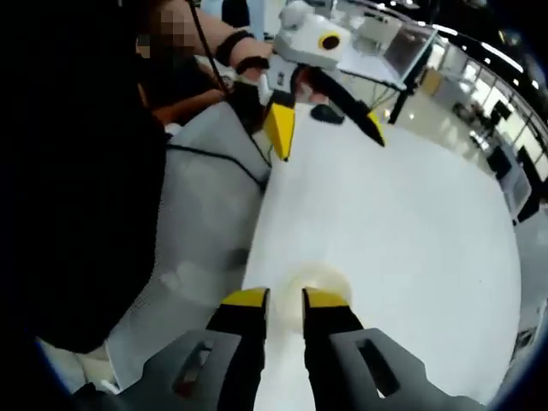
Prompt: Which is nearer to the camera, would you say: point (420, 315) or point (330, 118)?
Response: point (420, 315)

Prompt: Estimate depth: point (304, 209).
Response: 320 mm

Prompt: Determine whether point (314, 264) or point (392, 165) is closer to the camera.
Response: point (314, 264)

